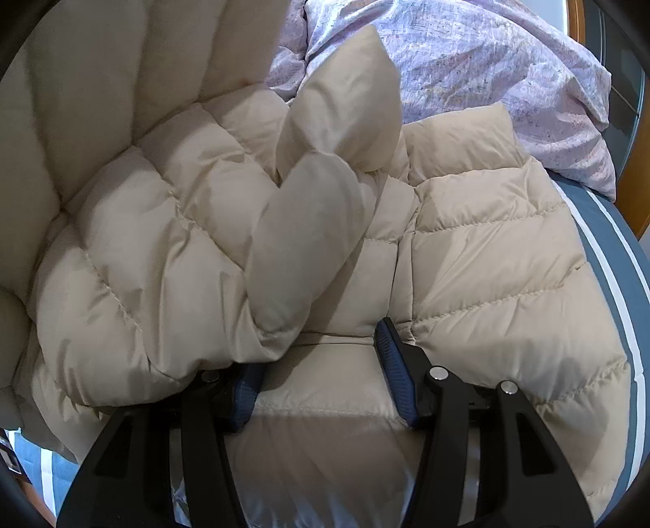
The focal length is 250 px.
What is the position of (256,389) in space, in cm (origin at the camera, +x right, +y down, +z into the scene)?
(-2.5, 4.6, 8.1)

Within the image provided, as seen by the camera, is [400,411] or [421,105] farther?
[421,105]

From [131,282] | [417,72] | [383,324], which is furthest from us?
[417,72]

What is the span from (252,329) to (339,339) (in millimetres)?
52

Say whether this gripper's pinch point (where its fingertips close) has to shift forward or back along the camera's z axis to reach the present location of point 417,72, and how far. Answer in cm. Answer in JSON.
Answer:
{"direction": "forward", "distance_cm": 9.0}

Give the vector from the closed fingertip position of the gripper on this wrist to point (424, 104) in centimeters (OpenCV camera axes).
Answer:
(12.4, -23.5, 11.6)

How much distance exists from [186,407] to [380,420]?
61 millimetres

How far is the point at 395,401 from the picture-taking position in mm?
74

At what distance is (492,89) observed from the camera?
199 millimetres

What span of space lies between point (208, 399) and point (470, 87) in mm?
367

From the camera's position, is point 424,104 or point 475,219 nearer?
point 475,219

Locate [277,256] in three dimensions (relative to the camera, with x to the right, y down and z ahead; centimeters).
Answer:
(-1.3, -0.2, 6.9)

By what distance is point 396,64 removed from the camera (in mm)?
222

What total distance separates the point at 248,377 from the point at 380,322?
0.205 feet

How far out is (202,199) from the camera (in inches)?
2.94

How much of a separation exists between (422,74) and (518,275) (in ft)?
0.89

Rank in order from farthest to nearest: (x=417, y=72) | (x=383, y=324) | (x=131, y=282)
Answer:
(x=417, y=72) > (x=383, y=324) > (x=131, y=282)

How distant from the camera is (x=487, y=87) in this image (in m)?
0.20

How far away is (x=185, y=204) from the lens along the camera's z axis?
0.246 ft

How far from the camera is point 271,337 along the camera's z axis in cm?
7.1

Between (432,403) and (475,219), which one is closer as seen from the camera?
(432,403)

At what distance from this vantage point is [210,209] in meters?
0.07

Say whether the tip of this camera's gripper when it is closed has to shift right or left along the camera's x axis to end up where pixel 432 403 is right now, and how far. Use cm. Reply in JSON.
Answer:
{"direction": "right", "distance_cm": 3.2}

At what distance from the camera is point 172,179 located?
0.07m

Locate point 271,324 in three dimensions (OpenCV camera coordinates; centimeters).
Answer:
(-1.5, 1.7, 7.0)

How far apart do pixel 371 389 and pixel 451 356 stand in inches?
1.57

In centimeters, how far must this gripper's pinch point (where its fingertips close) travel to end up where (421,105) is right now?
28.8
